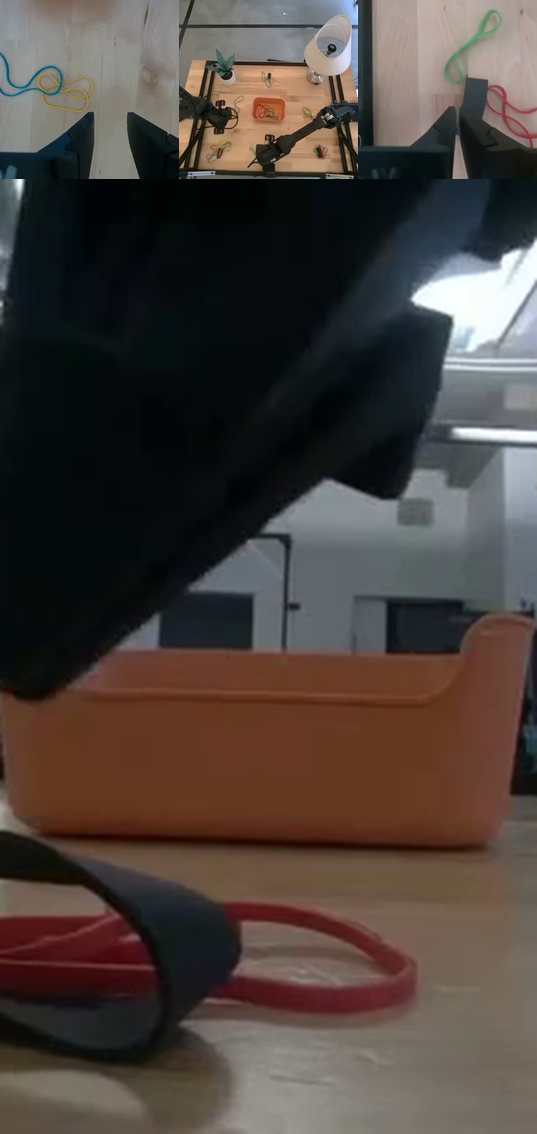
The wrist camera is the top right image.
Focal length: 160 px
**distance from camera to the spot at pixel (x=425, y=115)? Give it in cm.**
About 15.0 cm.

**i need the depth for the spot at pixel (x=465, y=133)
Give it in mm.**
About 91 mm.

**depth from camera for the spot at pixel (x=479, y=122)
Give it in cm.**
About 8.1 cm.

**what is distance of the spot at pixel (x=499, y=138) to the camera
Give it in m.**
About 0.065 m.

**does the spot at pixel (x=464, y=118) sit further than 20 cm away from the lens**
No.

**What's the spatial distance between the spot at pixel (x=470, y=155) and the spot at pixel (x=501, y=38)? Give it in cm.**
About 10.7 cm.

